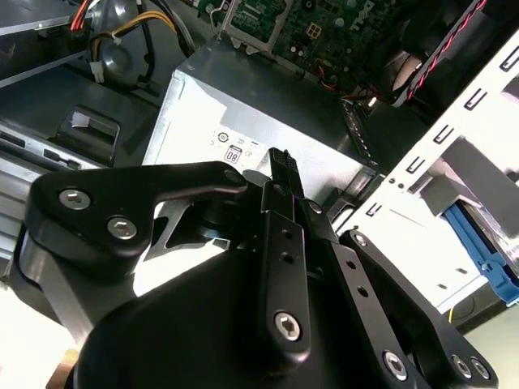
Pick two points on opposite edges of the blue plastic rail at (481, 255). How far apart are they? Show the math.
Real size ≈ 2.3 cm
Endpoints: (473, 261), (494, 246)
Size in the image = √((494 − 473)² + (261 − 246)²) = 26 px
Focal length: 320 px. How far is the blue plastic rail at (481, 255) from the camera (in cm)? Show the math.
Distance = focal length × real size / size in the image = 320 × 2.3 / 26 = 28.3 cm
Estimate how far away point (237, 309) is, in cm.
7.2
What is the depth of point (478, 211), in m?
0.351
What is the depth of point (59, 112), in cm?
26.0
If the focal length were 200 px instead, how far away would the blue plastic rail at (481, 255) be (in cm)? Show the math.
Distance = focal length × real size / size in the image = 200 × 2.3 / 26 = 17.7 cm
